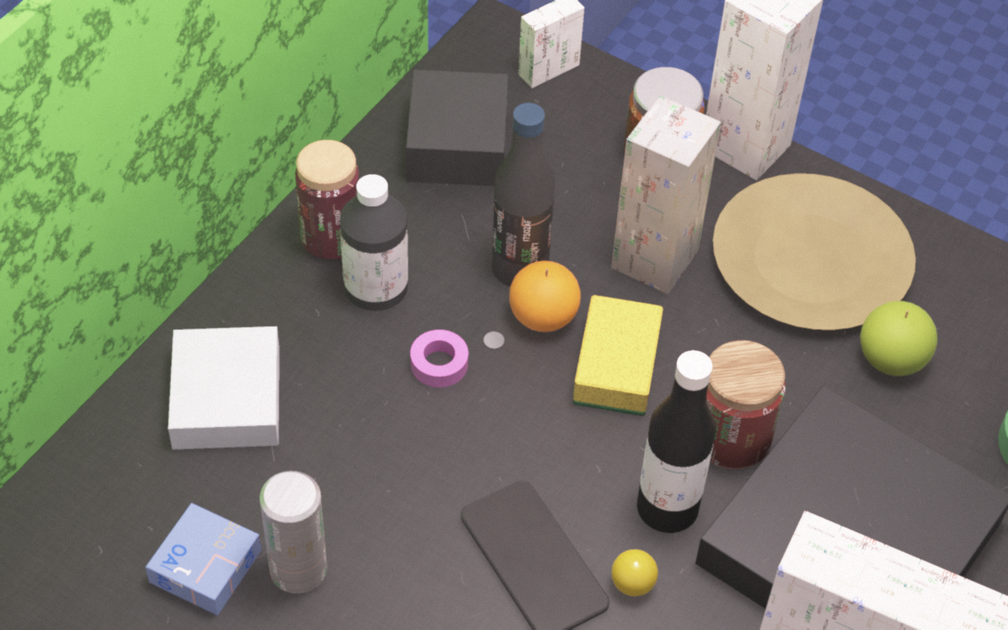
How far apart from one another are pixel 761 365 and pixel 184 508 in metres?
0.56

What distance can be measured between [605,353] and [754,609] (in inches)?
11.67

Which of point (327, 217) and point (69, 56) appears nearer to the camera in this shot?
point (69, 56)

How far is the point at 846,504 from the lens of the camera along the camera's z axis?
1.74 metres

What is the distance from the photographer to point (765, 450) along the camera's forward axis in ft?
5.92

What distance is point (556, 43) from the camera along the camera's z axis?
2.09m

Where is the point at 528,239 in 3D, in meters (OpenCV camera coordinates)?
(0.024, -0.076, 1.879)

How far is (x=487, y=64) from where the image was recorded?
84.25 inches

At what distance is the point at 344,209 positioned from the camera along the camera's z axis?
184.9 centimetres

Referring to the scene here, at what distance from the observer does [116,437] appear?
71.41 inches

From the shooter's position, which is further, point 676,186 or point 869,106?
point 869,106

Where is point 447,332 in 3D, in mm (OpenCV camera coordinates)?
(-57, 18, 1880)

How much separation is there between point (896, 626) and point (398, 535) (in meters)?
0.54

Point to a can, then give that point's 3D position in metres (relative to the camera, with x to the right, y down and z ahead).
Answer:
(294, 531), at (-0.183, 0.190, 1.624)

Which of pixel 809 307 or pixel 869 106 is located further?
pixel 869 106

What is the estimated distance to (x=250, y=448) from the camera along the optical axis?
5.940 feet

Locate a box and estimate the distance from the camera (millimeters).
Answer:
(224, 388), 1807 millimeters

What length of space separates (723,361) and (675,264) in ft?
0.62

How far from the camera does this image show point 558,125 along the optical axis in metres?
2.08
